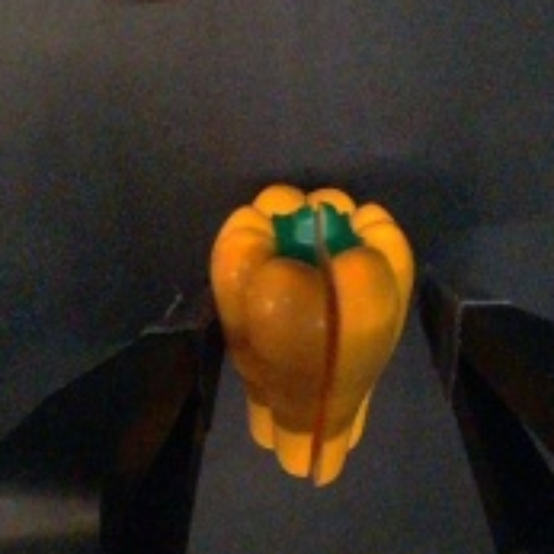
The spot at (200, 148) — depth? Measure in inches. 5.8
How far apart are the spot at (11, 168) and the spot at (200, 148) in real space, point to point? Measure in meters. 0.054
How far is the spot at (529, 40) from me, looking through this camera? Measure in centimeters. 14.5
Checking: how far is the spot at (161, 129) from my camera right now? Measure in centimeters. 14.5
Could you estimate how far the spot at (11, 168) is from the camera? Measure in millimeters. 145
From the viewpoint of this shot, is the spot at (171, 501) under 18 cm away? yes
